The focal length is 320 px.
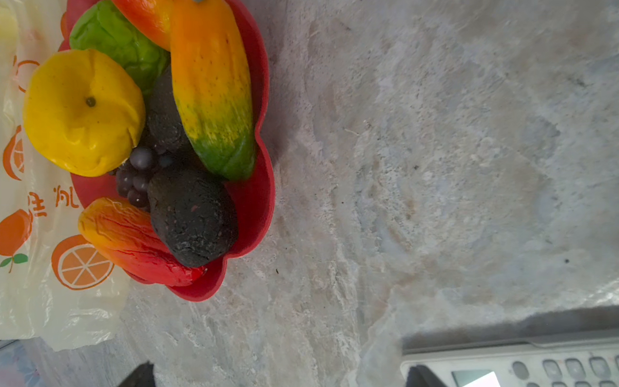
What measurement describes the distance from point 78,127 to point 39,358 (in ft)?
2.37

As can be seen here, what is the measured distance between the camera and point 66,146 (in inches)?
7.26

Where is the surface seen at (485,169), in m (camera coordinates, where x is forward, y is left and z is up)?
(0.184, -0.095, 0.012)

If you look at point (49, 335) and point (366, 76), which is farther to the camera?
point (49, 335)

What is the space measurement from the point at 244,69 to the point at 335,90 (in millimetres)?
71

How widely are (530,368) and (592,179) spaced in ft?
0.32

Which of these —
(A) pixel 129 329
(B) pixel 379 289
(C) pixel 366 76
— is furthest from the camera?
(A) pixel 129 329

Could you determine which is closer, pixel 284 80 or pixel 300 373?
pixel 284 80

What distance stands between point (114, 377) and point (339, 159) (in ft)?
1.60

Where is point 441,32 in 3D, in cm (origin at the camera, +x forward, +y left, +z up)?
(18.2, -7.0, 8.1)

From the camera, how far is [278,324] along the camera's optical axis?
27.9 centimetres

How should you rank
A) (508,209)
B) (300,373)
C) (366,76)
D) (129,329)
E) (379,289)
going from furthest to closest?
(129,329)
(300,373)
(379,289)
(366,76)
(508,209)

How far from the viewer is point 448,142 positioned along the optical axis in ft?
0.62

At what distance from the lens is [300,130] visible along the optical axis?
0.763ft

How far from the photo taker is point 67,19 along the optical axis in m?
0.26

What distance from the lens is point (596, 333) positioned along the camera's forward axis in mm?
170

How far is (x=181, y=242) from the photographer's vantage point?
194 mm

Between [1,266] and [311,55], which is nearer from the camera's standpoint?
[311,55]

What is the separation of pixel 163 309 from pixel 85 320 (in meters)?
0.08

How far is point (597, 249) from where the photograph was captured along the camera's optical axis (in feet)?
0.56

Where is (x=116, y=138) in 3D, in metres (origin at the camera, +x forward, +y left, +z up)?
(0.198, 0.126, 0.033)

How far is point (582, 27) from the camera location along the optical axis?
0.516 feet

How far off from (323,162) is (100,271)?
0.26m
